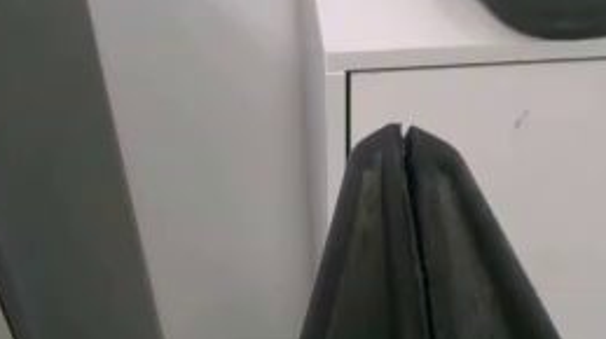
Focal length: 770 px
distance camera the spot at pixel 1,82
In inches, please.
Maybe 14.7 in.

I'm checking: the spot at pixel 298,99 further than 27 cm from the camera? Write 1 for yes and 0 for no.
1

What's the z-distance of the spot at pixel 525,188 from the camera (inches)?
About 14.3 in from the camera.

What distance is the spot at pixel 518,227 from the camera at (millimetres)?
It's 379 mm away.

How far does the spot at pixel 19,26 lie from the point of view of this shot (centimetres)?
It's roughly 40.5 cm from the lens.

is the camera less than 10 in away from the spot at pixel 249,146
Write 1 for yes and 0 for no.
0

